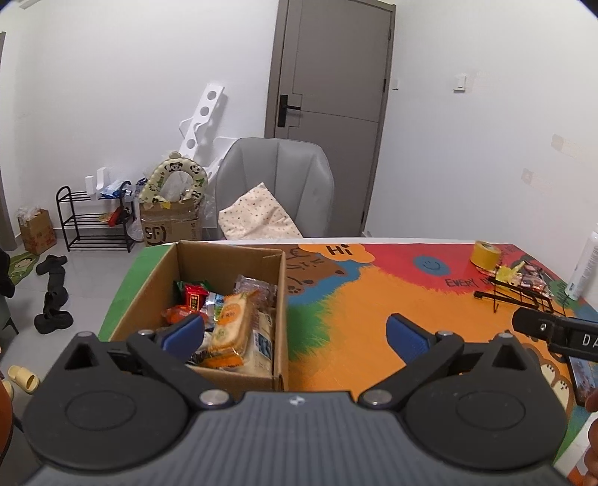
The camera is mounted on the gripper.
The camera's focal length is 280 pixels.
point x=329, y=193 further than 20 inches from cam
Yes.
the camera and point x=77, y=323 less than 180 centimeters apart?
Yes.
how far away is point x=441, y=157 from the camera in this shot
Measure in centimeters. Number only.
128.7
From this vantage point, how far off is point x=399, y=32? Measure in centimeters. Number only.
145.6
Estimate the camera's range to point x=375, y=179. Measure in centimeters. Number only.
207.0
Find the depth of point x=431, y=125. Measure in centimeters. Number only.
133.2
